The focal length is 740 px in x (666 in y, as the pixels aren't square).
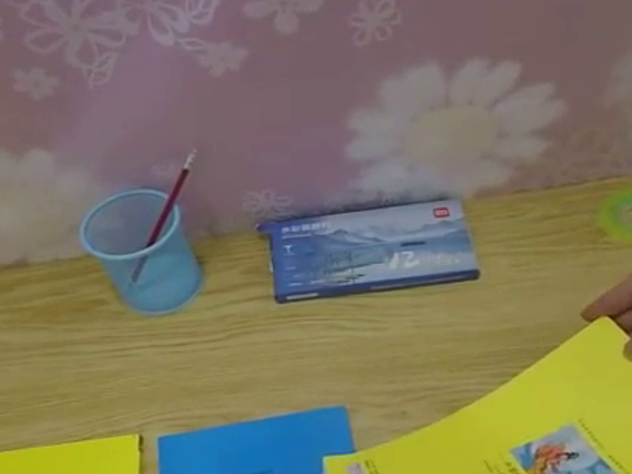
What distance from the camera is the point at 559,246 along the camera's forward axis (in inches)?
26.59

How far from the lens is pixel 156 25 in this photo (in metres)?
0.54

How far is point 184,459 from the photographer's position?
0.56 metres

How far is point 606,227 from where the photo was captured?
68.4cm

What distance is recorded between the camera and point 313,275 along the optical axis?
673 mm

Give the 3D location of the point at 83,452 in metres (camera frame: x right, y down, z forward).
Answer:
(-0.191, 0.196, 0.583)

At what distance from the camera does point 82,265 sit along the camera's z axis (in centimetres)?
74.9

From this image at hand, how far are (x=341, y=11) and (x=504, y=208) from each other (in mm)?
289

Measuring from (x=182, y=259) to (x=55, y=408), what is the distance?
0.628 feet

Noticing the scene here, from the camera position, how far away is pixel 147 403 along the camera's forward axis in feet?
2.01

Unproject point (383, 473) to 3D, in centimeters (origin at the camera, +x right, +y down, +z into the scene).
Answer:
(4.7, 18.3, 50.4)

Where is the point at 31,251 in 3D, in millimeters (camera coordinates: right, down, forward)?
(-291, 16, 739)

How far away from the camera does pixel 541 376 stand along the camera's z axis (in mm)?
521

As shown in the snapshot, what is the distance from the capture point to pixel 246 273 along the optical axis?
2.297 feet

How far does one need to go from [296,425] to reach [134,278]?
0.733ft
